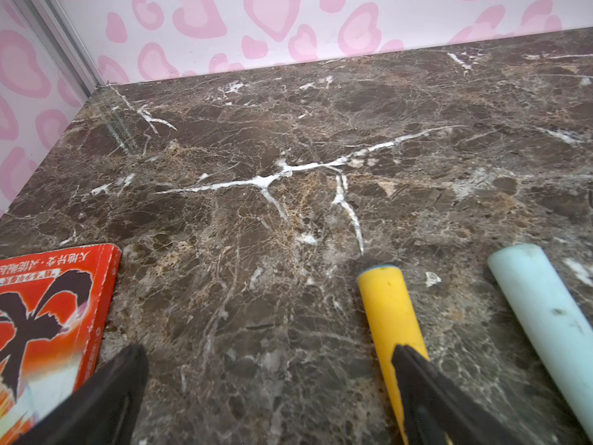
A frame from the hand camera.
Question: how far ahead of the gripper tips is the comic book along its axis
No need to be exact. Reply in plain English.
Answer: Around 58 mm to go.

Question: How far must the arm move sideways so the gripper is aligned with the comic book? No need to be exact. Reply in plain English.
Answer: 169 mm left, roughly.

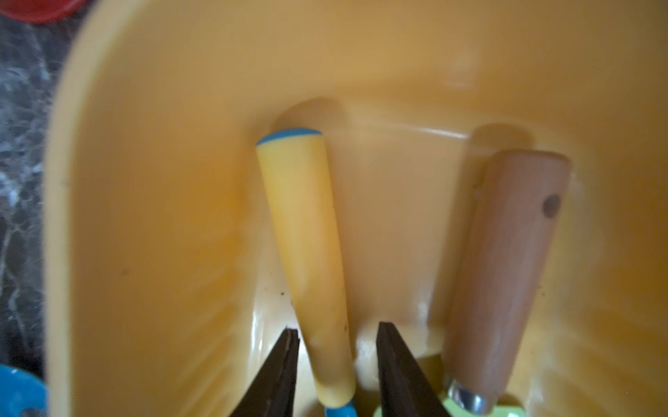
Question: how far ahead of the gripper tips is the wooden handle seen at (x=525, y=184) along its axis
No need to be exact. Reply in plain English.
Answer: Around 12 mm to go.

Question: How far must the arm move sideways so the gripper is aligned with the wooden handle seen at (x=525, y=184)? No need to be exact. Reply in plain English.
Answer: 60 mm right, roughly.

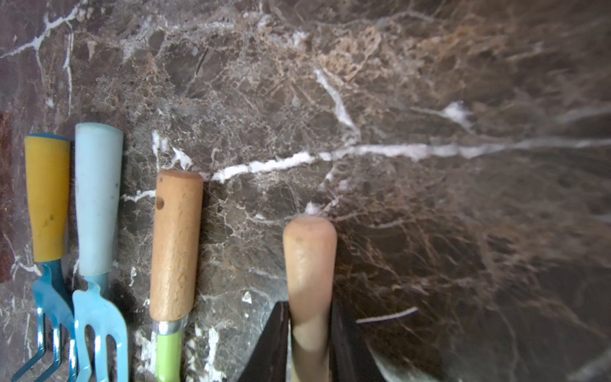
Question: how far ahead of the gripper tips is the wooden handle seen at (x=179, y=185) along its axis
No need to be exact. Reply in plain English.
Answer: Around 40 mm to go.

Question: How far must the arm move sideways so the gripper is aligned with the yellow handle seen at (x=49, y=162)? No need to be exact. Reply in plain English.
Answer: 218 mm left, roughly.

